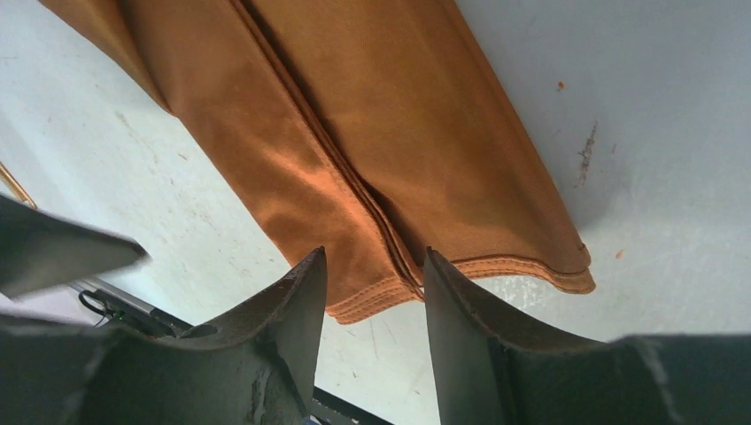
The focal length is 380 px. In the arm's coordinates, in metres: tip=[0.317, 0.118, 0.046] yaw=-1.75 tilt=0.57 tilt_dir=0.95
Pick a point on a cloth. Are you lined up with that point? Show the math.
Cloth: at (335, 96)
Spot straight below the gripper: (408, 215)
Offset right in the image: about -0.035 m
Offset up in the image: about 0.048 m
Image right, in the arm's axes = (cos(yaw), sin(yaw)) = (cos(-1.75), sin(-1.75)) = (-0.178, -0.984)
Image up, in the arm's axes = (-sin(yaw), cos(yaw)) = (0.984, -0.178)
Move = offset right * image right + offset up * image up = -0.035 * (-0.178, -0.984) + 0.048 * (0.984, -0.178) = (0.053, 0.026) m
Target = tip + move = (0.317, 0.118) + (0.053, 0.026) = (0.370, 0.144) m
Length of the move = sqrt(0.053^2 + 0.026^2) = 0.059 m
Lined up (within 0.02 m)? 0.059 >= 0.02, so no
